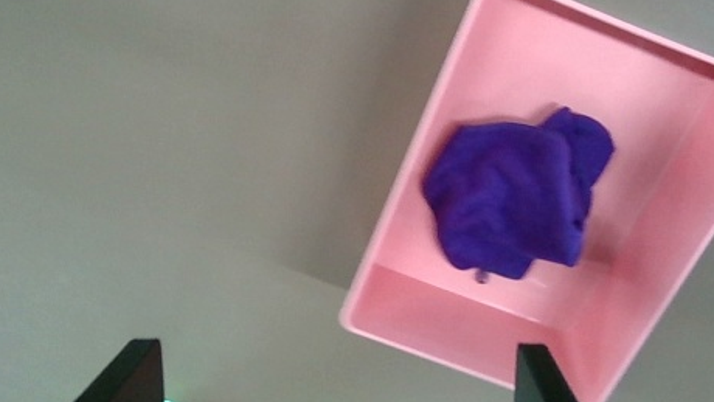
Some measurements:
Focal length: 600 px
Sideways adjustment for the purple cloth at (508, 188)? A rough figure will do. 12 cm right
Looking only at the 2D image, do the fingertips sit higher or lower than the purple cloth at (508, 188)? Lower
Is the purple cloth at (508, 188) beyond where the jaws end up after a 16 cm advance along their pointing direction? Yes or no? Yes
